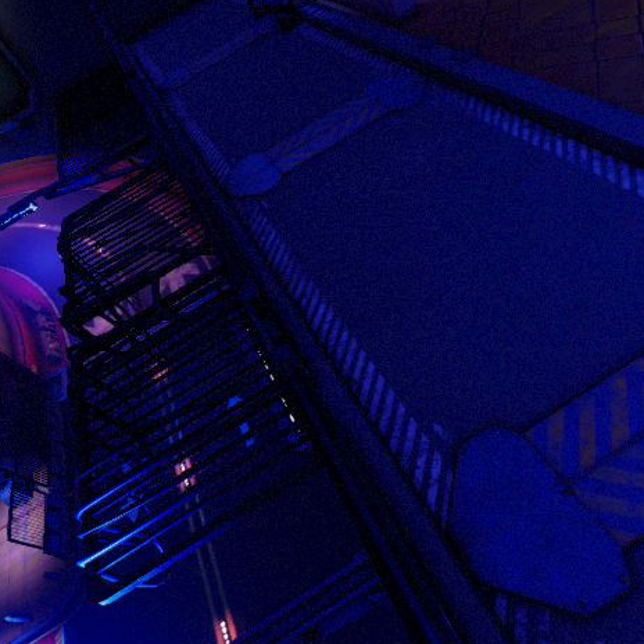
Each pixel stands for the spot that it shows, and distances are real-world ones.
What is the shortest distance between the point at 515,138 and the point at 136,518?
764 inches

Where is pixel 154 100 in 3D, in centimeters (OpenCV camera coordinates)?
(-328, -436, 849)

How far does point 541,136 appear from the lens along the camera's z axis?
4629 millimetres

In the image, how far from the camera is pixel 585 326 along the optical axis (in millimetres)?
3312

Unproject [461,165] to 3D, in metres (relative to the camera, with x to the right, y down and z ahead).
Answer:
(1.50, -1.69, 4.76)

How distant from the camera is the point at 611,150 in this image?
13.7 feet

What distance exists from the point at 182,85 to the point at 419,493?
9.05m

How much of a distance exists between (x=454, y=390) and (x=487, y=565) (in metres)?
1.14

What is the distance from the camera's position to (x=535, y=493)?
2.78 m

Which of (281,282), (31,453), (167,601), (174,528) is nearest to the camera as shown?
(281,282)

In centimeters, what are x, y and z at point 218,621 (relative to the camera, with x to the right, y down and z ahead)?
(-347, 997, 1517)

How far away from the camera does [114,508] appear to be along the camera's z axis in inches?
744

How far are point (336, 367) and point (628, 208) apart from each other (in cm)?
281

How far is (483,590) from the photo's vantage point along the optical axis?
2612mm

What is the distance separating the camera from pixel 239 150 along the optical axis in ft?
21.4

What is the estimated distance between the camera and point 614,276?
3.47 metres

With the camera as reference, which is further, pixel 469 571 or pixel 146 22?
pixel 146 22

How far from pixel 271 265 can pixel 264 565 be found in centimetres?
1426

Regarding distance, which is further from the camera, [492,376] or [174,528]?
[174,528]

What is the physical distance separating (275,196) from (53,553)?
1896 cm

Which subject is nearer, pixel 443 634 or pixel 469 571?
pixel 443 634

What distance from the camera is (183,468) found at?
18.9 m

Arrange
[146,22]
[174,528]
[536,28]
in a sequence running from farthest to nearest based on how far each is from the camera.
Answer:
[174,528]
[146,22]
[536,28]
